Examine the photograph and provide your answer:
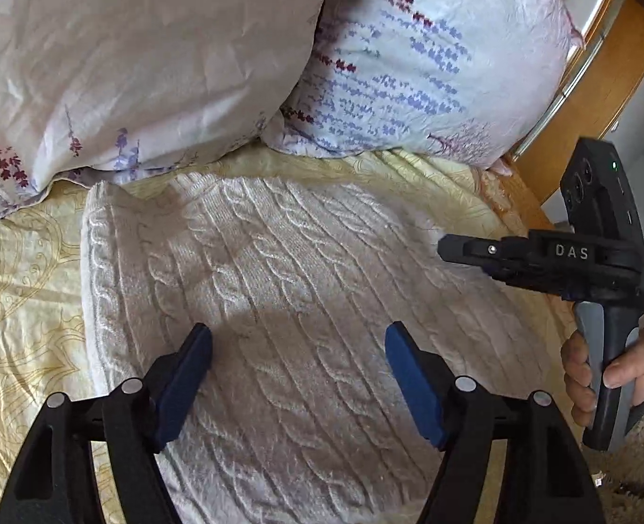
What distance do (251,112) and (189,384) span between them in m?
0.190

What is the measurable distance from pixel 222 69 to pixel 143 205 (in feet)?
0.333

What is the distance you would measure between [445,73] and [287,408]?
0.302 m

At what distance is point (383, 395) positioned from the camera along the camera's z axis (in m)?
0.120

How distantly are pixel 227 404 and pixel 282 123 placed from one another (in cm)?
24.5

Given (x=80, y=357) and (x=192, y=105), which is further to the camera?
(x=192, y=105)

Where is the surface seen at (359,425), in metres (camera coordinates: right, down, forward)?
(0.017, 0.069, 0.108)

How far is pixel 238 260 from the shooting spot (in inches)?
5.81

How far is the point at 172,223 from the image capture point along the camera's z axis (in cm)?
15.4

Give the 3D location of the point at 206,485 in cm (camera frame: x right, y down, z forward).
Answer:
(-3.8, 7.8, 7.2)

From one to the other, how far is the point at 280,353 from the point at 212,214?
94mm

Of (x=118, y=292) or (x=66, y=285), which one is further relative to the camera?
(x=66, y=285)

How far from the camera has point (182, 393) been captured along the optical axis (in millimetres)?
76

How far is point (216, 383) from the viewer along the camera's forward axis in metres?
0.103

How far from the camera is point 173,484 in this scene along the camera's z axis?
6.8 centimetres

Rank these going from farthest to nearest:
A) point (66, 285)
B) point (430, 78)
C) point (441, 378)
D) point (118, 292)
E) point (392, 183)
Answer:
point (392, 183) → point (430, 78) → point (66, 285) → point (118, 292) → point (441, 378)

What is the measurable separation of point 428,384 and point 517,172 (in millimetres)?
649

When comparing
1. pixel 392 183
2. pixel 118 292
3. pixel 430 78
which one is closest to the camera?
pixel 118 292

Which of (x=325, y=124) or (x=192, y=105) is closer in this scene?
(x=192, y=105)

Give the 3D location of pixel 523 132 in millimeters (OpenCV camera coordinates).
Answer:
(304, -187, 321)

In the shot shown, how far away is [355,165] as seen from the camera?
0.294 m

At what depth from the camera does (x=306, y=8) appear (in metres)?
0.149

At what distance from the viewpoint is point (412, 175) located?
31.9 centimetres
